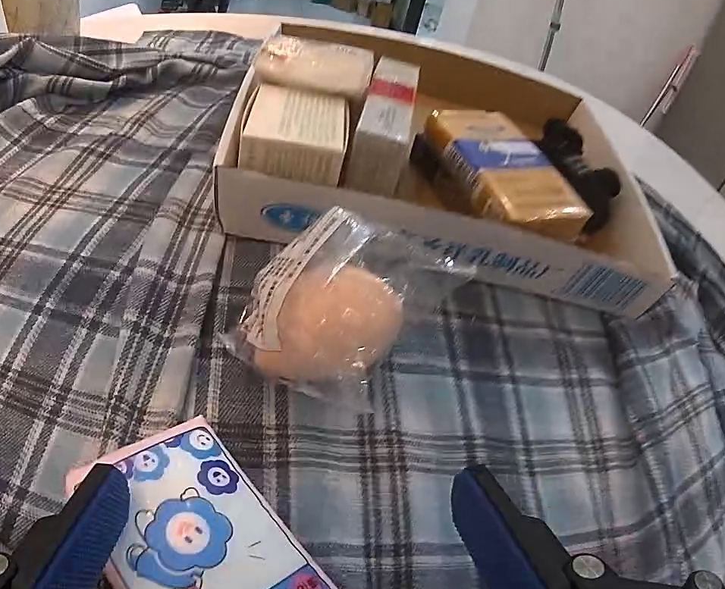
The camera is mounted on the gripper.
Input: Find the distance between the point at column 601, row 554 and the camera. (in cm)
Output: Approx. 15.4 centimeters
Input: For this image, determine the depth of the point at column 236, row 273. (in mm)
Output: Approx. 195 millimeters
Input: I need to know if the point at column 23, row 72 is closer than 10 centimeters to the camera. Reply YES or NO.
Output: NO
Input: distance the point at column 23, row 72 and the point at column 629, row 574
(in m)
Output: Approx. 0.435 meters
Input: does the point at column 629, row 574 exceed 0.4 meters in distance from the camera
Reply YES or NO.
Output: NO
